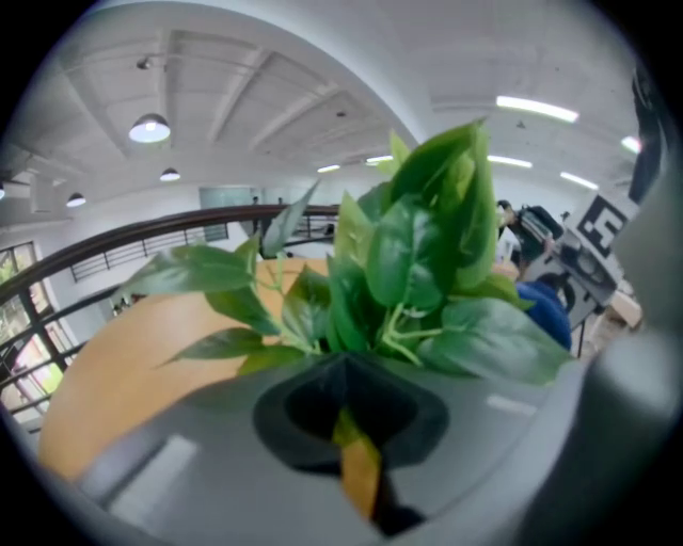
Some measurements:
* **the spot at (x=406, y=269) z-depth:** 4.1 inches
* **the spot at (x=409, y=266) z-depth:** 4.0 inches
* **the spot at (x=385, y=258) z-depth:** 4.1 inches
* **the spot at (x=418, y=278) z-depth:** 4.0 inches
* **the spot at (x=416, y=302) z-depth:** 4.1 inches
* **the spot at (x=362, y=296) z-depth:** 4.6 inches
